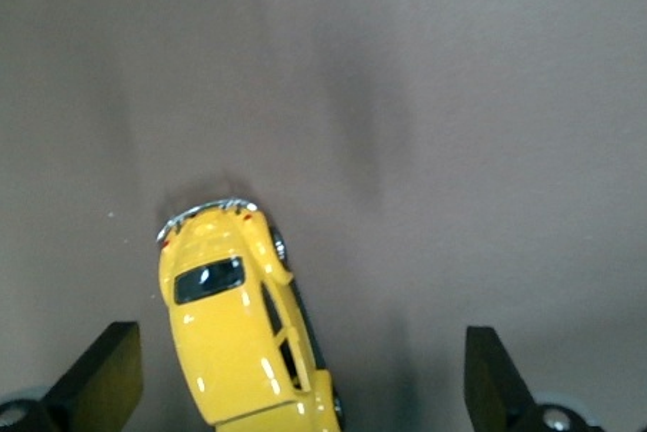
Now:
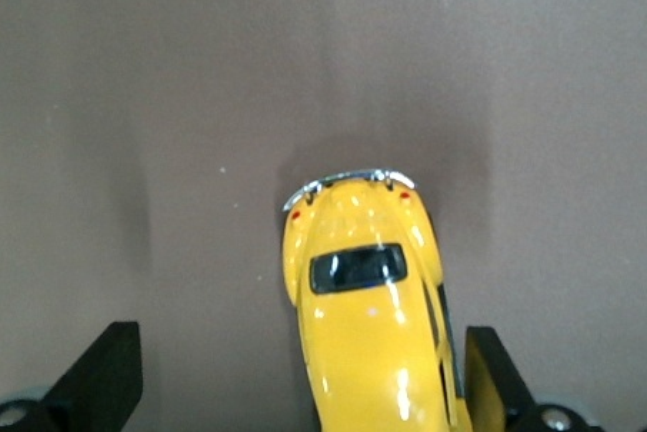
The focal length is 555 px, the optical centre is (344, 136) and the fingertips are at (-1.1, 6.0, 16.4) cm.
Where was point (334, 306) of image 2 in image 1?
[193, 312]
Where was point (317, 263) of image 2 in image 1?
[180, 280]
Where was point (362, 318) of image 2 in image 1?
[214, 319]
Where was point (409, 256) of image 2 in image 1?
[248, 265]
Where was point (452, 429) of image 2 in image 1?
[303, 394]
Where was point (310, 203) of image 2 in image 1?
[178, 233]
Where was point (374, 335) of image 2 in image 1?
[225, 331]
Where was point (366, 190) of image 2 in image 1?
[218, 217]
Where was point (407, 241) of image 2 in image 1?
[248, 253]
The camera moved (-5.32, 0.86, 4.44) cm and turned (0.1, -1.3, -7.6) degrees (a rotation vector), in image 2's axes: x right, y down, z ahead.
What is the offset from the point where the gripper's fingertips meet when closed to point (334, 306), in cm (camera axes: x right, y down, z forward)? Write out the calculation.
Match in image 1: (193, 312)
Lens distortion: small
Without the rotation = (193, 312) rotated by (-0.1, 1.3, 7.6) degrees = (185, 291)
Parallax in x = 185 - 334 = -149 px
Pixels from centre = 185 - 344 = -159 px
Depth = (focal length * move right - pixels from centre * move ahead) / parallax = (555 * (-5.32) - (-159) * 4.44) / (-149) = (-2952.6 - (-705.96)) / (-149) = -2246.64 / (-149) = 15.1 cm
Right of the camera = (x - centre x) * depth / focal length = (334 - 344) * 15.1 / 555 = -0.3 cm
Down from the camera = (y - centre y) * depth / focal length = (306 - 136) * 15.1 / 555 = 4.6 cm
Offset = (right, down, depth) - fingertips = (-0.3, 4.6, 15.1) - (-1.1, 6.0, 16.4) = (0.8, -1.4, -1.3) cm
Would closing now pinch that exact spot? maybe
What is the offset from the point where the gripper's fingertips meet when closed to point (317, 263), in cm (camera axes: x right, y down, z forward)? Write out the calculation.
Match in image 1: (180, 280)
Lens distortion: small
Without the rotation = (180, 280) rotated by (-0.1, 1.3, 7.6) degrees = (176, 258)
Parallax in x = 176 - 317 = -141 px
Pixels from centre = 176 - 344 = -168 px
Depth = (focal length * move right - pixels from centre * move ahead) / parallax = (555 * (-5.32) - (-168) * 4.44) / (-141) = (-2952.6 - (-745.92)) / (-141) = -2206.68 / (-141) = 15.7 cm
Right of the camera = (x - centre x) * depth / focal length = (317 - 344) * 15.7 / 555 = -0.8 cm
Down from the camera = (y - centre y) * depth / focal length = (263 - 136) * 15.7 / 555 = 3.6 cm
Offset = (right, down, depth) - fingertips = (-0.8, 3.6, 15.7) - (-1.1, 6.0, 16.4) = (0.3, -2.4, -0.7) cm
Would closing now pinch that exact spot? no
